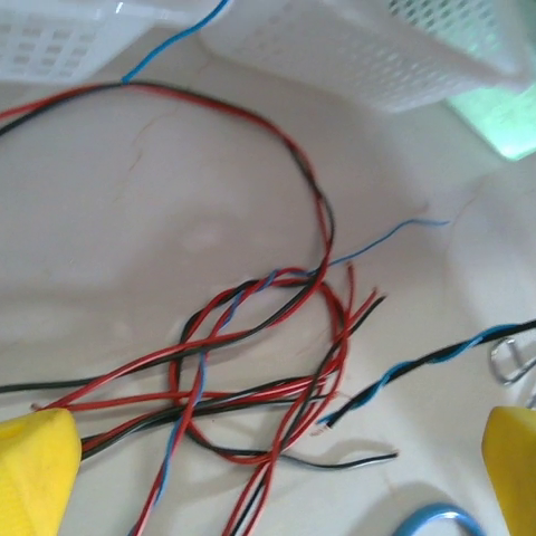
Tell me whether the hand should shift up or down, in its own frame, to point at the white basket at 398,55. Up.
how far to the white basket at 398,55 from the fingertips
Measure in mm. Approximately 249 mm.
